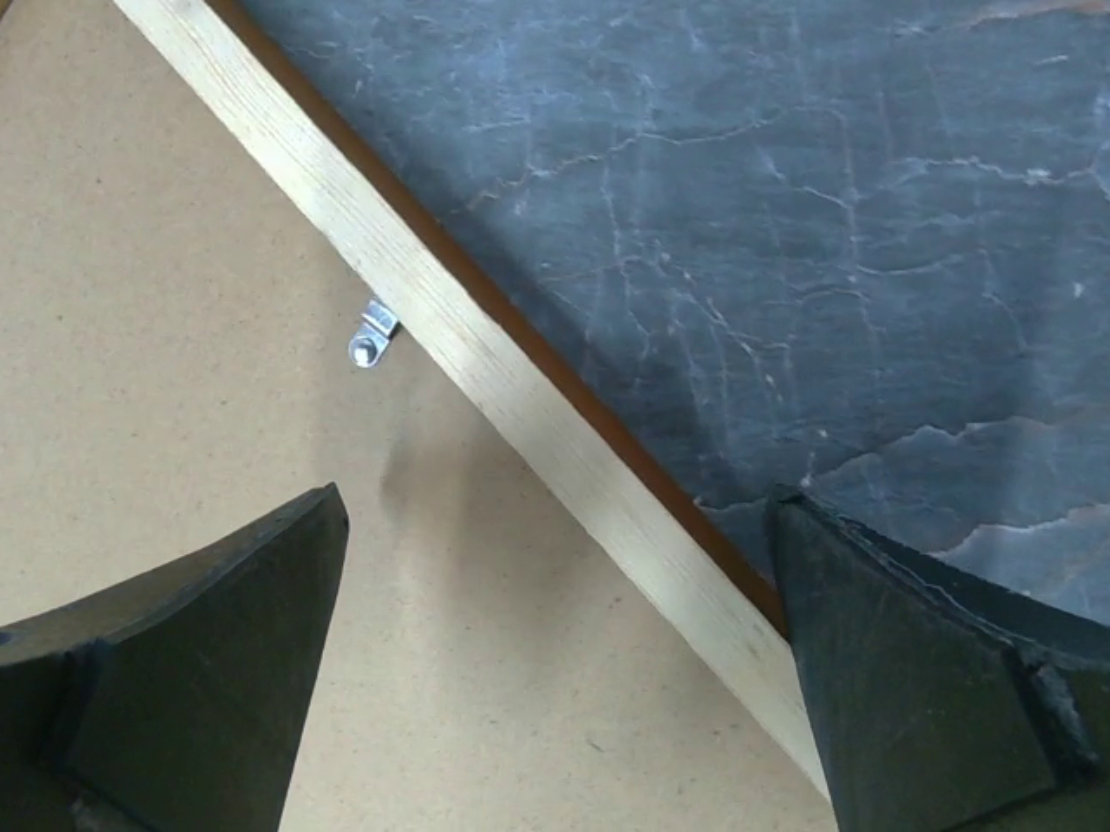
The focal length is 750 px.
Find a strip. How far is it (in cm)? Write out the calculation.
Position in the image: (470, 330)
Endpoints: (468, 398), (538, 335)
Span in the image = √((538 − 468)² + (398 − 335)²) = 94 px
Real span ≈ 2.0 cm
Depth = focal length × real span / span in the image = 750 × 2.0 / 94 = 16.0 cm
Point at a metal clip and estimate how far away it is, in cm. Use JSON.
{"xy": [373, 337], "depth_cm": 16.9}
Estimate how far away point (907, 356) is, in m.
0.144
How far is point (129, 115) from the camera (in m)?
0.181
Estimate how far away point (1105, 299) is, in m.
0.135
